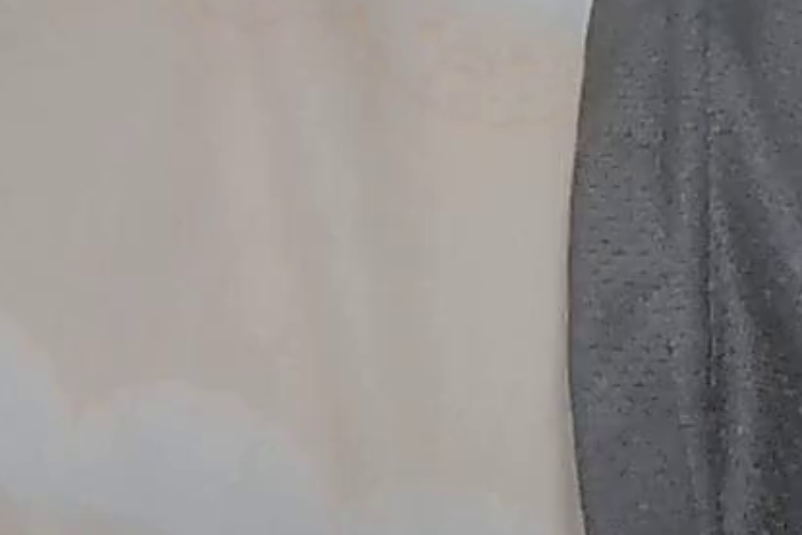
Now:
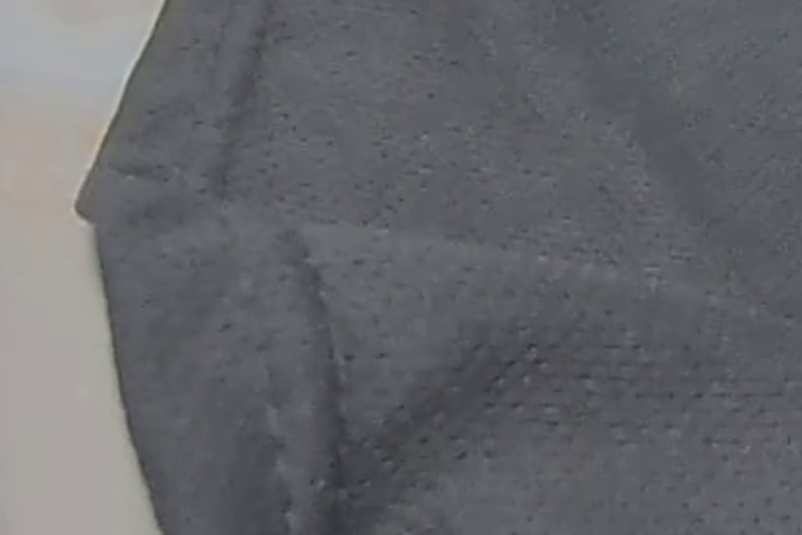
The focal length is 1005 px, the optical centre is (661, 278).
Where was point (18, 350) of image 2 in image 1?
[455, 263]
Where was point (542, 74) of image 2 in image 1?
out of view
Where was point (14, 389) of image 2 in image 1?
[449, 300]
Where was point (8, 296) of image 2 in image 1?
[447, 208]
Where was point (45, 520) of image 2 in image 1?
[470, 432]
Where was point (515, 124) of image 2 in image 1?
out of view
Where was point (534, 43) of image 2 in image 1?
out of view
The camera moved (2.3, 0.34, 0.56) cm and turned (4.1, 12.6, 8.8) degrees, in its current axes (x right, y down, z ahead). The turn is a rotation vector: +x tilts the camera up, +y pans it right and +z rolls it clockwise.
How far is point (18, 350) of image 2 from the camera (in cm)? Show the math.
Match in image 1: (455, 263)
Lens distortion: too large to triangulate
Depth by eye ≈ 9.5 cm
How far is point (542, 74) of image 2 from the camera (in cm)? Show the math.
Match in image 1: out of view, so can't triangulate
Depth by eye ≈ 14.6 cm
